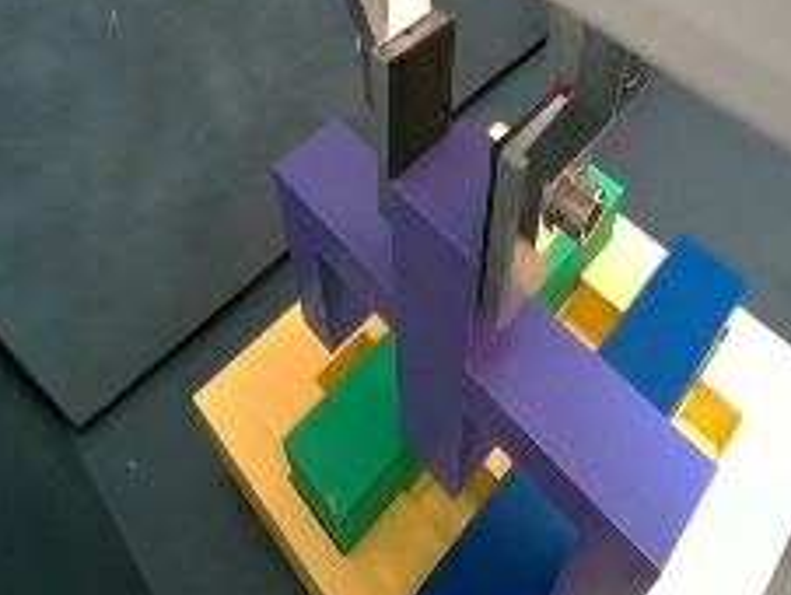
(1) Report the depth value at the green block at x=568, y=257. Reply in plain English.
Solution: The range from the camera to the green block at x=568, y=257 is 11 inches.
